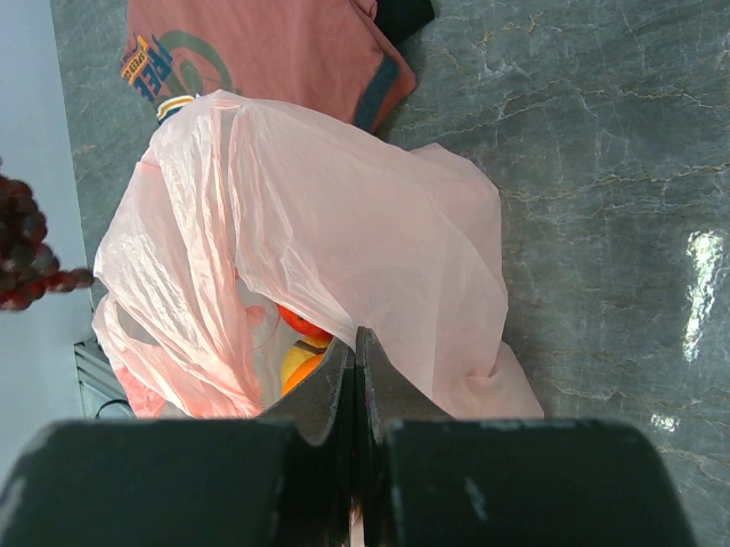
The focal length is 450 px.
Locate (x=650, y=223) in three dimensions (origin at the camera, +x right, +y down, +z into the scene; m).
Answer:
(0.183, -0.032, 0.281)

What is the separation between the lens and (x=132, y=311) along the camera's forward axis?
7.11 inches

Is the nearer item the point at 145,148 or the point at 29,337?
the point at 145,148

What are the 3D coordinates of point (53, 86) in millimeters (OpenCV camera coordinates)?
(-456, -278, 649)

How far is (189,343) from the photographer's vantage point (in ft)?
0.571

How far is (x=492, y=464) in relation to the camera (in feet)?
0.107

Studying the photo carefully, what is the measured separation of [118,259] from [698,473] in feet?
1.226

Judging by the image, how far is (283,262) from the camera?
15.4 centimetres

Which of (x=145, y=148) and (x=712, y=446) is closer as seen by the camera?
(x=712, y=446)

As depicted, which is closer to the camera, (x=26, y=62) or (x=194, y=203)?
(x=194, y=203)

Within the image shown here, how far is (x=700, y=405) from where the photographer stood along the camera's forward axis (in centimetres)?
28.8

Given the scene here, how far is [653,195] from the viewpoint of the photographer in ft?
0.909

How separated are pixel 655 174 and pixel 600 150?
0.116ft

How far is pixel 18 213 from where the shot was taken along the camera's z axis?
1.012 feet

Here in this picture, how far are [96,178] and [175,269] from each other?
57.5 cm

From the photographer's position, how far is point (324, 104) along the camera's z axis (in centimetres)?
33.9

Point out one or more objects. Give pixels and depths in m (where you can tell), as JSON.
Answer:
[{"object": "yellow fruit", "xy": [294, 362]}, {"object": "bag", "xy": [343, 228], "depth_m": 0.169}]

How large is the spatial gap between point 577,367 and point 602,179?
135 mm
